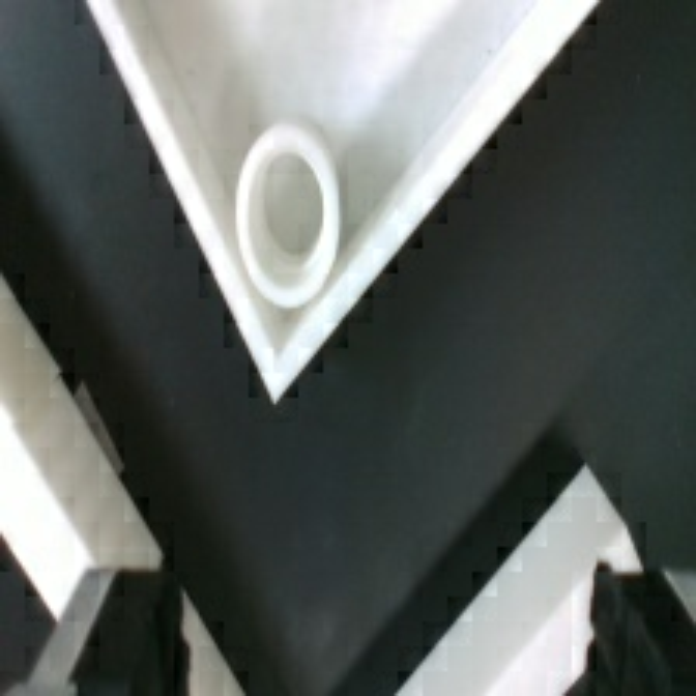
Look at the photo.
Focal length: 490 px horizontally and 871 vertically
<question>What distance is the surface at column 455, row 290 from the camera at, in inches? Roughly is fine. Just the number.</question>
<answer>7</answer>
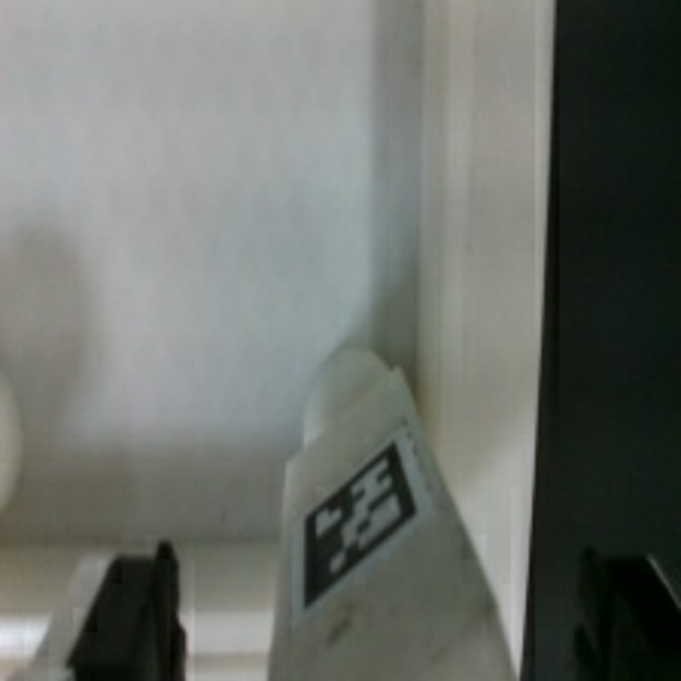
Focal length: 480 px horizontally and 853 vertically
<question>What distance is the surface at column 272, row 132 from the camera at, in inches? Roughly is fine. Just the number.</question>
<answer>6</answer>
